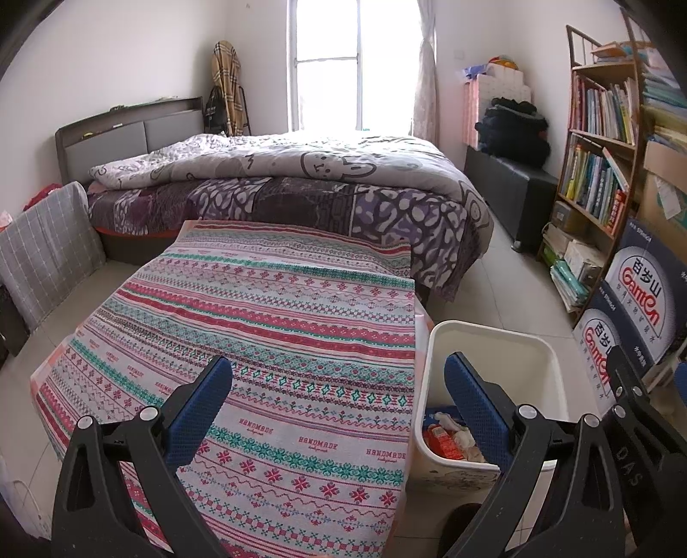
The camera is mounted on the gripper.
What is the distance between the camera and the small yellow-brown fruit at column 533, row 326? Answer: not in view
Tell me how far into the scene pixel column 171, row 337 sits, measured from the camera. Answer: approx. 0.348m
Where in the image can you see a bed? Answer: column 300, row 180
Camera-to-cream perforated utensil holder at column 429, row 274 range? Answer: not visible
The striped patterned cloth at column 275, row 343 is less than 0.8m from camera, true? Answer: yes
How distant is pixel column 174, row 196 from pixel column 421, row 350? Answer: approx. 0.877m
